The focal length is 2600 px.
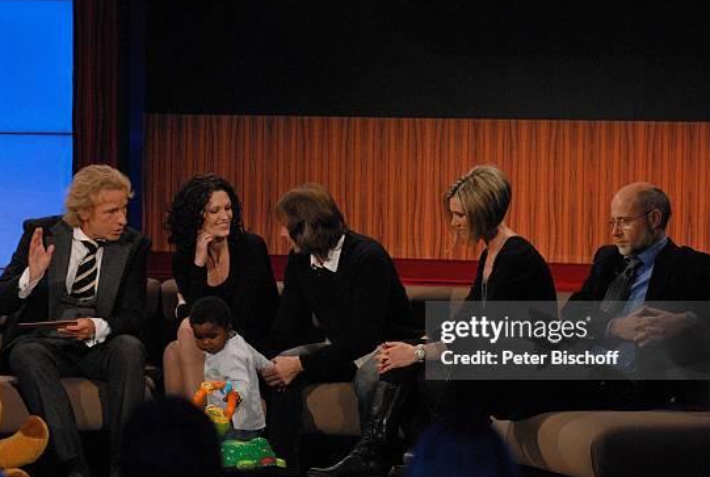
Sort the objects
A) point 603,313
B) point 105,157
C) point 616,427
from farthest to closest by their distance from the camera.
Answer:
1. point 105,157
2. point 603,313
3. point 616,427

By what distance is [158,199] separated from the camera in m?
14.3

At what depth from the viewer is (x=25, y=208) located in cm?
1312

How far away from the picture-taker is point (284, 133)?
47.5 feet

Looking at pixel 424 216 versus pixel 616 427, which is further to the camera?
pixel 424 216

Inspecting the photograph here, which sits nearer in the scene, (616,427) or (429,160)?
(616,427)

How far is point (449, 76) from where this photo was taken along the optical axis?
1457 centimetres

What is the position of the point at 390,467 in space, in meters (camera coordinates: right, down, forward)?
(0.11, 0.73, 8.26)

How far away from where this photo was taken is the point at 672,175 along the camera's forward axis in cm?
1431

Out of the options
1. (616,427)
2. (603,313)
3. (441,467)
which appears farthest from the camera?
(603,313)

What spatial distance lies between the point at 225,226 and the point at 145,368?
2.17 ft

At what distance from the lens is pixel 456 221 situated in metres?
7.84

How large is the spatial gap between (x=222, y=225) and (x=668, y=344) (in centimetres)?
215

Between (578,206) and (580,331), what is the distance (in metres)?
6.73

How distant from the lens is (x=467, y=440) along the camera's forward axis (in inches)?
111

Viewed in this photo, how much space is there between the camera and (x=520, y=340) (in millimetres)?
7569

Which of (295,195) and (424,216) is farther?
(424,216)

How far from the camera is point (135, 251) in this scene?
8898mm

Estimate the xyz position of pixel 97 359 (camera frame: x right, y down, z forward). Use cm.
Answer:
(-84, 39, 848)

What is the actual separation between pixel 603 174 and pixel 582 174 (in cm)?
12

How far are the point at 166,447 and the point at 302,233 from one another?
6.18m

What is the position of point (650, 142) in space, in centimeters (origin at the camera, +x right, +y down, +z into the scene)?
(162, -53, 1432)

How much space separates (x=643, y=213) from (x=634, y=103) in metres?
6.82
